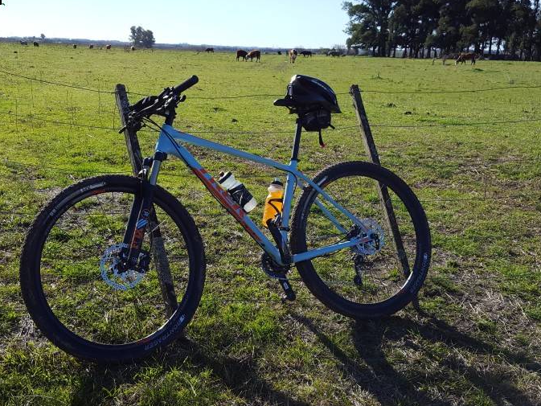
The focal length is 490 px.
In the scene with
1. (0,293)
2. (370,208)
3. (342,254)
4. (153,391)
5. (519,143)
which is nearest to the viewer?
(153,391)

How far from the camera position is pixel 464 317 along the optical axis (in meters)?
4.05

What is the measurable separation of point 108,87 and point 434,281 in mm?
19124

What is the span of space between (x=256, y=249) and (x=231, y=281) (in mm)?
795

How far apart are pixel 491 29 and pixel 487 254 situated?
84095 mm

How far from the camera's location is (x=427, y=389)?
3185mm

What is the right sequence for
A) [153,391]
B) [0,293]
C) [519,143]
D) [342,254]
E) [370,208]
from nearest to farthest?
[153,391] < [0,293] < [342,254] < [370,208] < [519,143]

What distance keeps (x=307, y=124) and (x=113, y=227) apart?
2.68 metres

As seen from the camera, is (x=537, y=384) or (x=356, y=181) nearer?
(x=537, y=384)

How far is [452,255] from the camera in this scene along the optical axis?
5.25 meters

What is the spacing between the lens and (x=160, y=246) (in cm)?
342

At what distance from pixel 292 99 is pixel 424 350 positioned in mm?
2060

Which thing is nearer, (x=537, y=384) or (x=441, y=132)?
(x=537, y=384)

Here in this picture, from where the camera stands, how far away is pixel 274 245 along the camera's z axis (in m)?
3.64

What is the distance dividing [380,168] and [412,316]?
4.04ft

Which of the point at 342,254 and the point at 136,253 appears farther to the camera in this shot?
the point at 342,254

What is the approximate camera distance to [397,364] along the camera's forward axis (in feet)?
11.1

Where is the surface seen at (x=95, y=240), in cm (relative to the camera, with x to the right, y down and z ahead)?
(-180, 39, 498)

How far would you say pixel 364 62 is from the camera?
2062 inches

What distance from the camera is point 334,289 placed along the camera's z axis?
419 centimetres

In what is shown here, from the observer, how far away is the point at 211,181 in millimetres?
3334

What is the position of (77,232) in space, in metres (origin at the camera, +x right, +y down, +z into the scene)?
(-2.03, 0.31, 5.09)

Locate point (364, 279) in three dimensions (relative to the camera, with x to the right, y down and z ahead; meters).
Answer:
(0.86, 0.70, 4.56)
